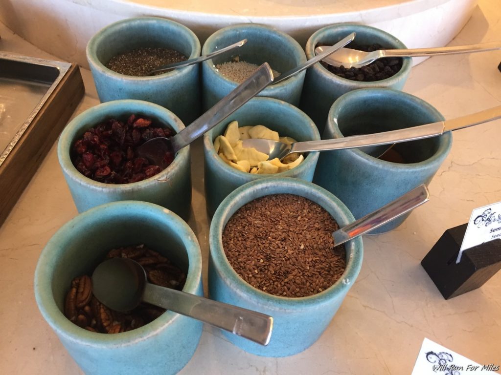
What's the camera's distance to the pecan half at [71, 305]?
Approx. 21.0 in

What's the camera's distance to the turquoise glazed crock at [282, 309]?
Approx. 20.0 in

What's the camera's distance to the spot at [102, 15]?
Approx. 29.8 in

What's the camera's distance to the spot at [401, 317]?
Approx. 24.4 in

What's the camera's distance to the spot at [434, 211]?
Approx. 28.3 in

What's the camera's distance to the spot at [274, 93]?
Approx. 26.1 in

